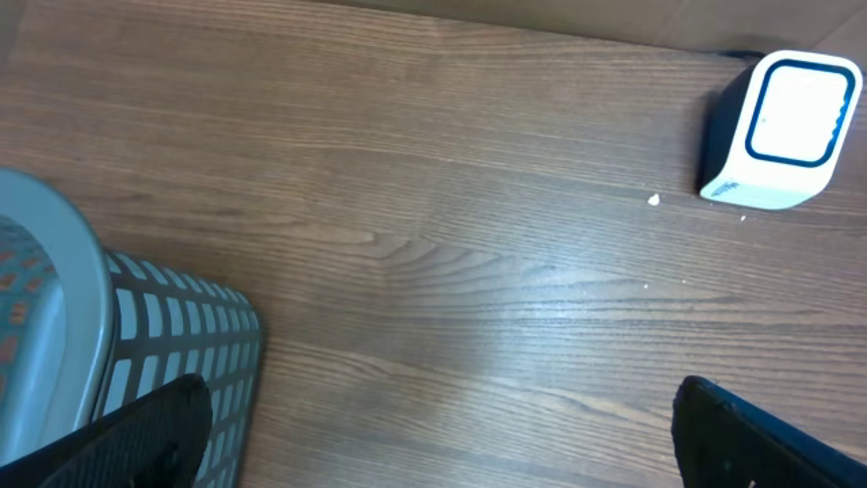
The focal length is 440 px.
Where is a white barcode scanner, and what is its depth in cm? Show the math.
Pixel: (780, 117)
Endpoints: (767, 209), (794, 52)
Size in pixels = √((794 − 767)² + (209 − 52)²) = 159 px
True size ≈ 14.4 cm
Distance from the camera = focal length × true size ÷ size in pixels = 440 × 14.4 ÷ 159 = 39.8 cm
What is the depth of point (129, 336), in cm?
21.8
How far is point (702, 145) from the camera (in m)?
0.46
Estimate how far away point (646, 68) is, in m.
0.47
